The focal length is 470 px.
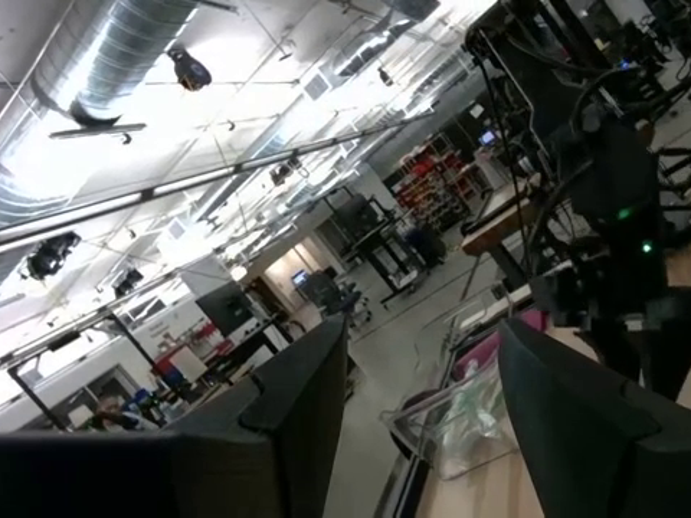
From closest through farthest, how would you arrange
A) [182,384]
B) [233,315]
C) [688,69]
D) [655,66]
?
[688,69] < [655,66] < [182,384] < [233,315]

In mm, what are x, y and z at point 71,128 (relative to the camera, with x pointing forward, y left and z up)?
(3257, 1802, 861)

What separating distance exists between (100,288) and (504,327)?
606.9cm

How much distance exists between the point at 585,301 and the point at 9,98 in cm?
387.3

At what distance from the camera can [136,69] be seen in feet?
10.19

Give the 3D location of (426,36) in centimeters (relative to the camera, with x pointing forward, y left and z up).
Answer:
(569.6, -101.6, 275.0)

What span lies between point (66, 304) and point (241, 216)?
6.867 feet

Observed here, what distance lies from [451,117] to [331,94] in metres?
1.49

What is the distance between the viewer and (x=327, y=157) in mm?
5845

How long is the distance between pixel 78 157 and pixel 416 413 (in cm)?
361.0

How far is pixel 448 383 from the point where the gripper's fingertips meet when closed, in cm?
68.6

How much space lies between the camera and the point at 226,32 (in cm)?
416.7

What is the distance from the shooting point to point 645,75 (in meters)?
2.52

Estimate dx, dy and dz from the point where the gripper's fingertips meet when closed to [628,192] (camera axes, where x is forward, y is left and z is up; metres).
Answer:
(0.197, -0.175, 0.066)

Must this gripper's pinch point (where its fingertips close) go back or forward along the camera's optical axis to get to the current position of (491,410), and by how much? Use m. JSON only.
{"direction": "forward", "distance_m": 0.468}

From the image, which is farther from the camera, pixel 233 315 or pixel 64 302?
pixel 64 302

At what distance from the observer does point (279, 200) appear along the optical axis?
5852 mm

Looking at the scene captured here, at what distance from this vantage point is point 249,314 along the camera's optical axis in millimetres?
4838

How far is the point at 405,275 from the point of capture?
5.55m

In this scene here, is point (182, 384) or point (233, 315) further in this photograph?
point (233, 315)

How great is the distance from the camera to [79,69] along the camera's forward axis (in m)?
2.94

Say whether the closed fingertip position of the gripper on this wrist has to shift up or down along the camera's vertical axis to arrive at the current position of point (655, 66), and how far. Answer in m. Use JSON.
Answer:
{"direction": "up", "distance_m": 1.131}

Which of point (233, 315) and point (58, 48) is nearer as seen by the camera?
point (58, 48)

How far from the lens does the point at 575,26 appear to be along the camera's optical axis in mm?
1912

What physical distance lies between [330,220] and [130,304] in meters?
2.44

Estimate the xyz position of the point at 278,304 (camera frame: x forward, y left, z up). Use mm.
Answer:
(5565, 765, -534)

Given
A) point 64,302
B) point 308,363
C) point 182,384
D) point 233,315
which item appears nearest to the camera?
point 308,363
